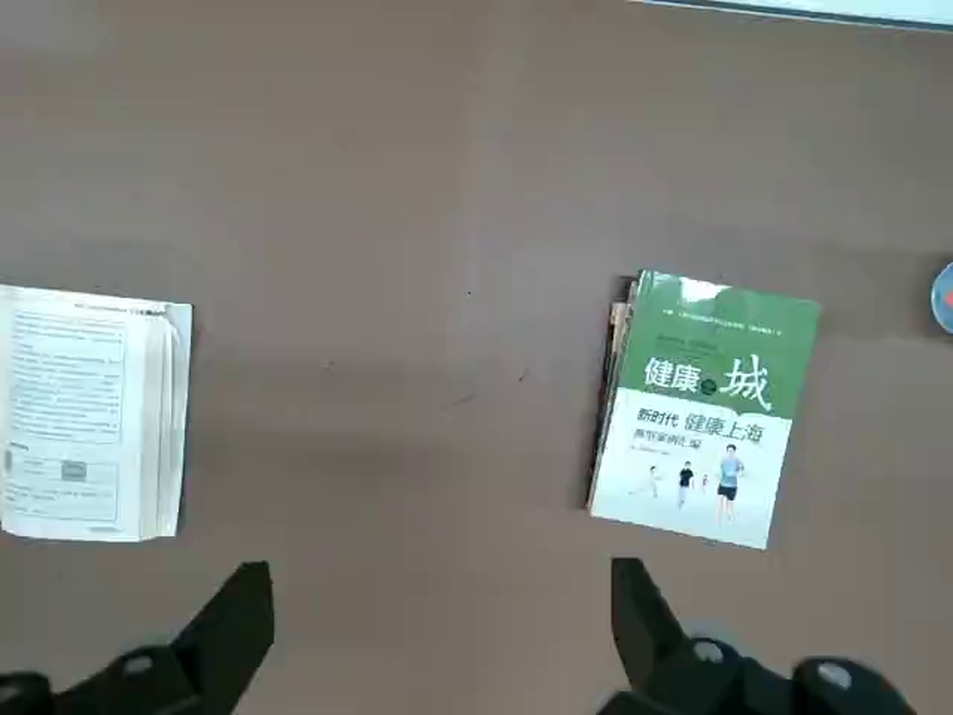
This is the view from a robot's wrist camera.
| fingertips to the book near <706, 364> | 44.8 cm |
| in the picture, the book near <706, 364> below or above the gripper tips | above |
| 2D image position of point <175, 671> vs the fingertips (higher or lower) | lower |
